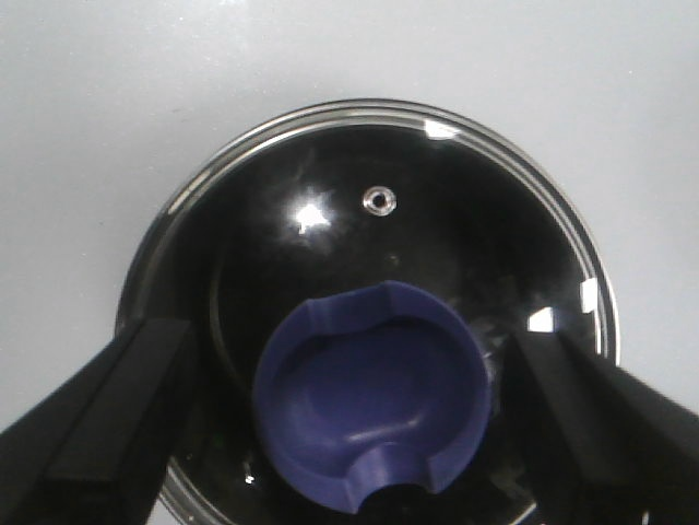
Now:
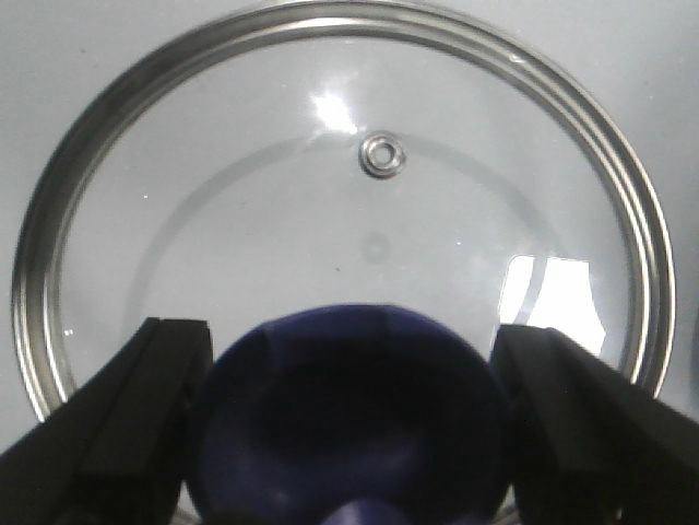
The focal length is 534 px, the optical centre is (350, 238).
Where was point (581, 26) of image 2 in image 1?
[44, 198]
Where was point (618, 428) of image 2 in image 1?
on the gripper
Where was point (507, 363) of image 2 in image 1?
on the gripper
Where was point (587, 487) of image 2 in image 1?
on the gripper
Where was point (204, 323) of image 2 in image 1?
on the gripper
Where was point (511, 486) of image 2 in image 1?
on the gripper
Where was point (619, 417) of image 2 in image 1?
on the gripper
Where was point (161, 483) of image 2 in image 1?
on the gripper
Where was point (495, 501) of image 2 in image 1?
on the gripper
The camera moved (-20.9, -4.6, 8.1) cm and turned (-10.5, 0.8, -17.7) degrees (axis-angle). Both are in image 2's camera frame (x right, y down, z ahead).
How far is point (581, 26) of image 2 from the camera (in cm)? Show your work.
Same point in image 1: (44, 198)
Lens distortion: small
With the camera's turn undone = (44, 198) rotated by (10.5, -0.8, 17.7) degrees = (63, -1)
Shift in x = 63 - 581 = -518 px
Pixels from centre = 63 - 350 = -287 px
Depth = (focal length · move right - pixels from centre · move ahead) / shift = (534 · (-20.9) - (-287) · 8.1) / (-518) = (-11160.6 - (-2324.7)) / (-518) = -8835.9 / (-518) = 17.1 cm
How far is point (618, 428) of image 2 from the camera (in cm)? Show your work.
Same point in image 1: it moves with the camera, so can't triangulate
Estimated depth ≈ 7.9 cm
